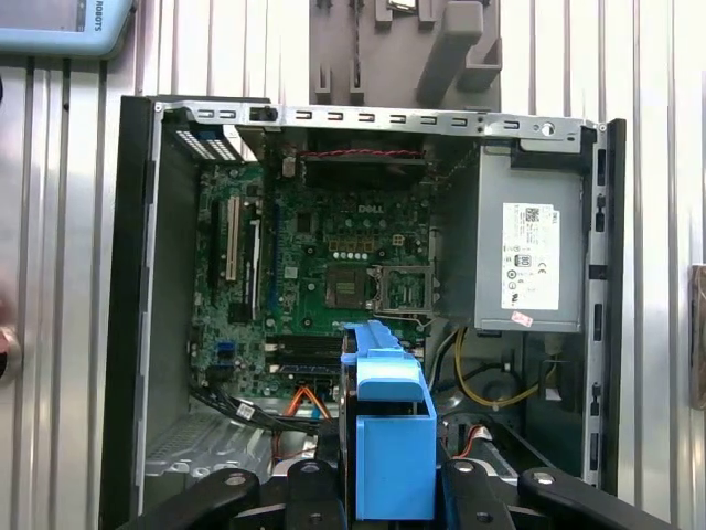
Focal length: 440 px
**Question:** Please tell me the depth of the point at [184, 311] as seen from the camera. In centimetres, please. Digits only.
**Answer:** 43.2

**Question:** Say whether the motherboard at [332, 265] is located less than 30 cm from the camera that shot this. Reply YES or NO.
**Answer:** NO

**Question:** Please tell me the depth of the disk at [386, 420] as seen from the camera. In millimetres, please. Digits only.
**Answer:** 114

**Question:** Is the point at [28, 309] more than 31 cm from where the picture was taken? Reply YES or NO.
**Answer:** YES

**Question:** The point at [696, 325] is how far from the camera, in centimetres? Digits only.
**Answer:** 47.8

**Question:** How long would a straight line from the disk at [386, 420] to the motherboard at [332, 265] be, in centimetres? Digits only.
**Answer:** 35.0

